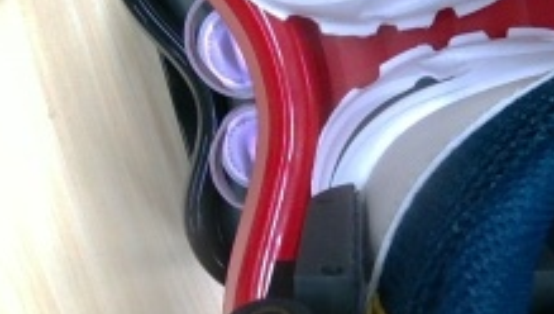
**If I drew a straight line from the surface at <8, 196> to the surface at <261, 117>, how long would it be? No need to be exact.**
34 centimeters.

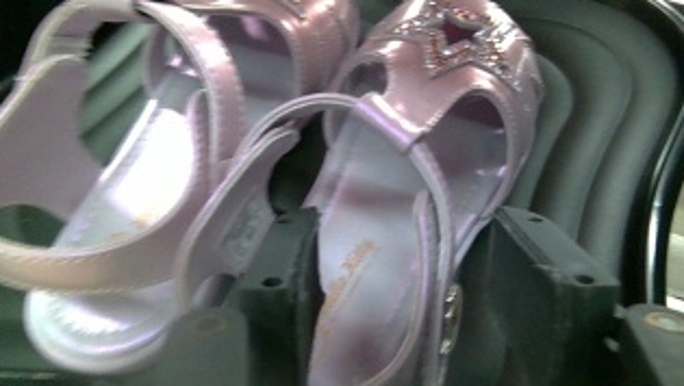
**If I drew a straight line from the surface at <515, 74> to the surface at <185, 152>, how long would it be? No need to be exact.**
12 centimeters.

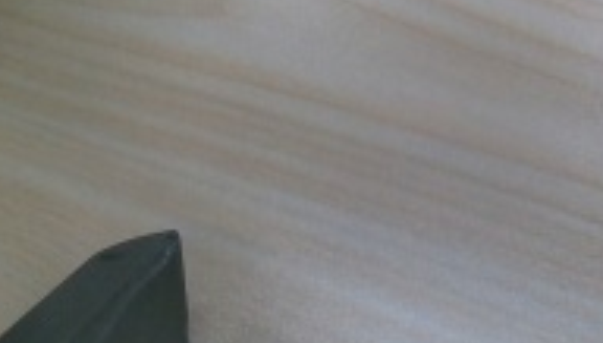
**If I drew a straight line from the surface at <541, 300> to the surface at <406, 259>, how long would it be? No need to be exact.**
2 centimeters.

